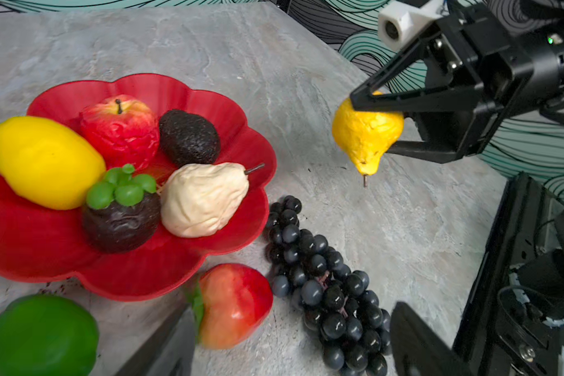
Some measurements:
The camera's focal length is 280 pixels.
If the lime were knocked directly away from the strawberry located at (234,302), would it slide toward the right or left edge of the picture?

Left

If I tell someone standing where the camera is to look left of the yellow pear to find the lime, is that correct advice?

Yes

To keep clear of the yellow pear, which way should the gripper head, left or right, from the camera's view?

Left

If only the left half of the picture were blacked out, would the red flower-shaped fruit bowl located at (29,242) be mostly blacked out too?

Yes

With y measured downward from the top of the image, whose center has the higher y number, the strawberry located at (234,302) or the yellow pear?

The strawberry

